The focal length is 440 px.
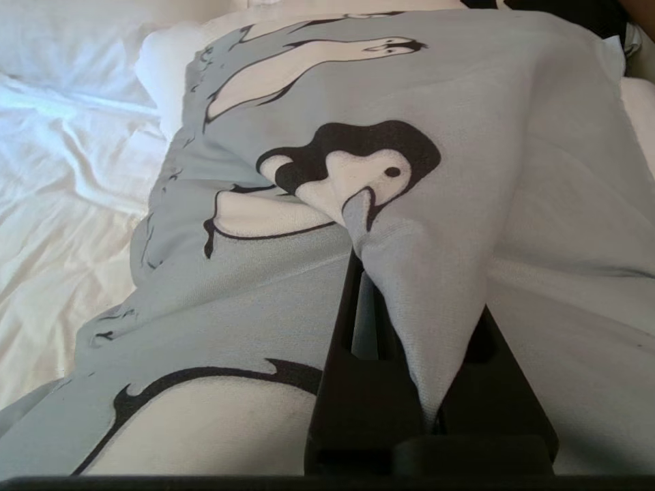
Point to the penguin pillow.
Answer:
(410,102)

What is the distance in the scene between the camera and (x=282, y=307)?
0.126m

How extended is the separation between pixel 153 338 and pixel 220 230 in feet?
0.130

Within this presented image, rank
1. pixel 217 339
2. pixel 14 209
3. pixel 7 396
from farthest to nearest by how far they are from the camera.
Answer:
pixel 14 209
pixel 7 396
pixel 217 339

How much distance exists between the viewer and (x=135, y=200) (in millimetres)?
829

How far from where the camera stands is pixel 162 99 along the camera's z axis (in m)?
0.865

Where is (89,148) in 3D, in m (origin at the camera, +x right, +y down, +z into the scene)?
(-0.472, -0.193, 0.923)

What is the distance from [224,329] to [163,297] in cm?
3.7

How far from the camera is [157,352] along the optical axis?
129 millimetres

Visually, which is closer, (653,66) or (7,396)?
(7,396)

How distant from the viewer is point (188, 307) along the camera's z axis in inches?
5.57

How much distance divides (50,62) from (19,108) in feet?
0.391

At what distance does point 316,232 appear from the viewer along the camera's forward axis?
13.7 centimetres

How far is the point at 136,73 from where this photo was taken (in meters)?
0.967

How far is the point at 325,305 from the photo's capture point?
12.4 cm

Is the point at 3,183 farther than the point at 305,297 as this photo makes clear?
Yes

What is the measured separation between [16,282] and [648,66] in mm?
1324

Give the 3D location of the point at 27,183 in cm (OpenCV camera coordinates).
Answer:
(-55.0, -11.5, 86.5)
